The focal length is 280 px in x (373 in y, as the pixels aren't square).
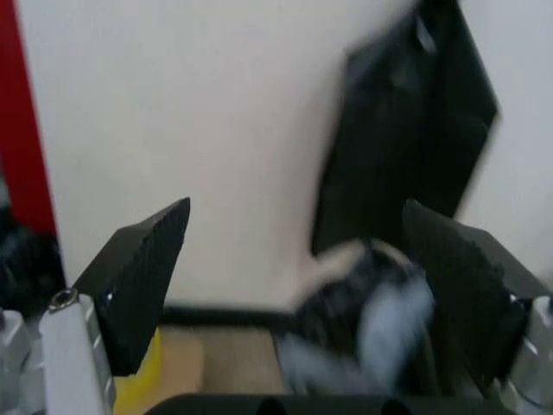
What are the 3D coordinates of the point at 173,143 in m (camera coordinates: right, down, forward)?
(-0.181, -0.087, 0.483)

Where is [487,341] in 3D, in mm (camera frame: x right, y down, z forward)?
(61, 29, 81)

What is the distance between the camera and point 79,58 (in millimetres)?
415

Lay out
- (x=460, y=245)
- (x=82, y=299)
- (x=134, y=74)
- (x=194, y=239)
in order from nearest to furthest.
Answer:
(x=82, y=299) → (x=460, y=245) → (x=134, y=74) → (x=194, y=239)

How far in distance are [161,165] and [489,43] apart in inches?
23.54

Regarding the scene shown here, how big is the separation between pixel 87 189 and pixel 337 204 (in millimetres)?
452

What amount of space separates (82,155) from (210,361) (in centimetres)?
39.0

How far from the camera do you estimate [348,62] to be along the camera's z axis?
0.429 meters

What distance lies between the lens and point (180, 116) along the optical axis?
0.467m

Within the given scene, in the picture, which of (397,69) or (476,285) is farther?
(397,69)

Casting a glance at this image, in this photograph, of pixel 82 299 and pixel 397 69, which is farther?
pixel 397 69

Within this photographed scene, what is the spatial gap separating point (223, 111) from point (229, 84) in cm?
3.6

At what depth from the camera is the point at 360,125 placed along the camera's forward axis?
46.6 cm

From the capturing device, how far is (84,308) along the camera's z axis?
0.228ft

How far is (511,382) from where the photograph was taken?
7.5cm

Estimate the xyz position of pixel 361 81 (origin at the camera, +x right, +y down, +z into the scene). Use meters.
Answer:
(0.131, -0.149, 0.432)

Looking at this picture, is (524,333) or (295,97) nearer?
(524,333)

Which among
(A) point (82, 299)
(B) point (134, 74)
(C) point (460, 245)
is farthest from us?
(B) point (134, 74)

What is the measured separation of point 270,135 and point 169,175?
190 millimetres

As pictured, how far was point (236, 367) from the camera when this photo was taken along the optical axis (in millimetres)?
603

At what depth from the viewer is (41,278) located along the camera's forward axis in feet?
2.043

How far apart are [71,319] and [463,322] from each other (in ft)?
0.370

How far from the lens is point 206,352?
61.2cm
